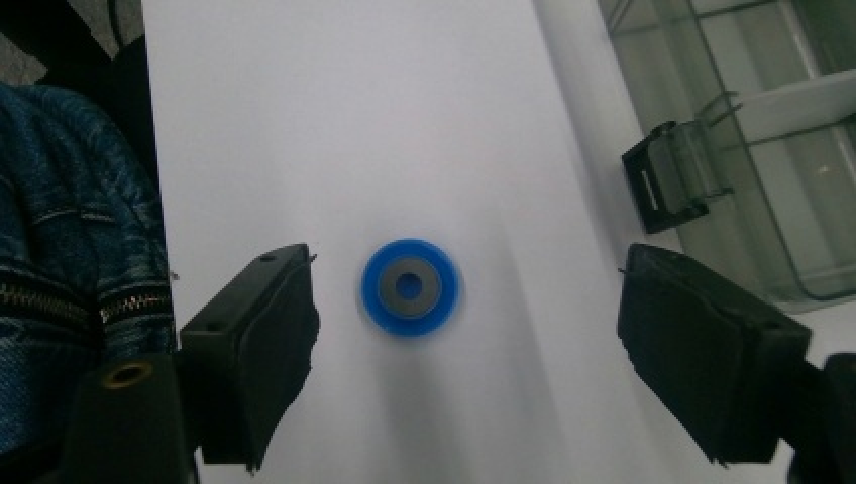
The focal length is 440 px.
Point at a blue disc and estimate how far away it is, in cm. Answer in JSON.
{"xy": [408, 277], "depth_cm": 13.3}
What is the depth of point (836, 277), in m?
0.13
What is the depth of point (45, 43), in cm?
38.1
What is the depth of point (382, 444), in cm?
13.0
